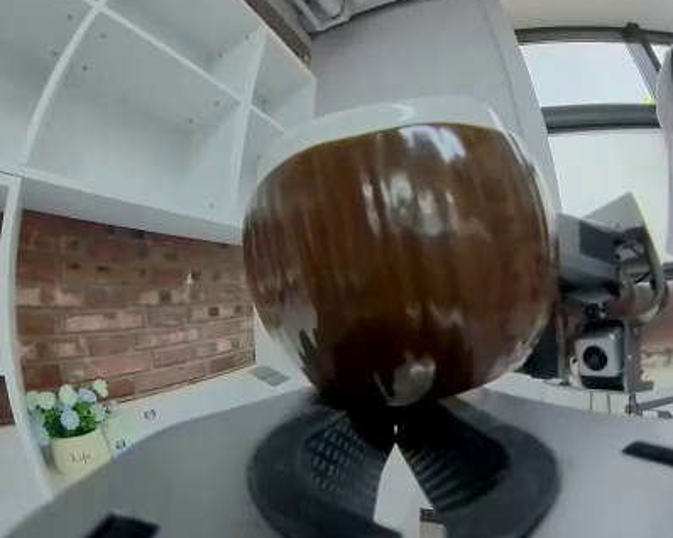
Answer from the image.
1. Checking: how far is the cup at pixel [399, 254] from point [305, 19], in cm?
~190.8 cm
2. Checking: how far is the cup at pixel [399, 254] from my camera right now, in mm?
Roughly 61 mm from the viewpoint.
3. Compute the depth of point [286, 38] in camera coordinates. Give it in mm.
1143 mm, roughly.
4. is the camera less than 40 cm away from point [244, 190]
no
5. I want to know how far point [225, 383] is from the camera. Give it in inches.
Its depth is about 31.0 in.
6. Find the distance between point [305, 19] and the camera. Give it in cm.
Point [305, 19] sits about 118.4 cm away.
